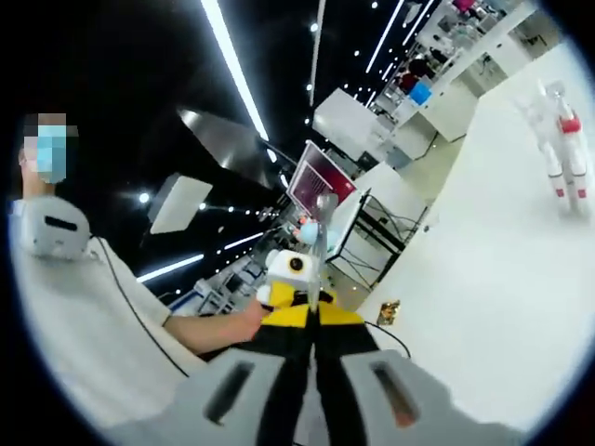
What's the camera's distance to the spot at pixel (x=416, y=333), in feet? 0.9
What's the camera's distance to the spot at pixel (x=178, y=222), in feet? 8.2
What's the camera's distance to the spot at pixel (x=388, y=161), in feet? 13.6
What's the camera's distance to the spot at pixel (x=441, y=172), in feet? 7.1
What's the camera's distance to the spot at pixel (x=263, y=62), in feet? 7.0
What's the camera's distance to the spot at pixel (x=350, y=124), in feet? 13.7
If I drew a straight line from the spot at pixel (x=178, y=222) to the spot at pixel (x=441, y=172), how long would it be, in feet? 12.8
